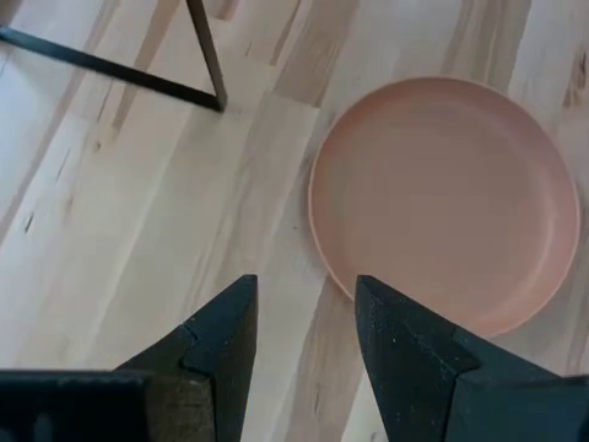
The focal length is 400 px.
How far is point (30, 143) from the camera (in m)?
0.291
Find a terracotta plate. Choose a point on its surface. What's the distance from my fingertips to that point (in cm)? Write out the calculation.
Where the fingertips would meet: pixel (311, 293), depth ≈ 11.0 cm
Terracotta plate: pixel (444, 201), depth ≈ 29.2 cm
Forward = object depth − fingertip depth = 29.2 − 11.0 = 18.2 cm
Right of the fingertips ≈ 11.5 cm
Down from the fingertips ≈ -3.6 cm
Total distance = √(forward² + right² + down²) = √(18.2² + 11.5² + (-3.6)²) = 21.8 cm
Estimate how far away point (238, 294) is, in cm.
9.1
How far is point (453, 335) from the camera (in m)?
0.070
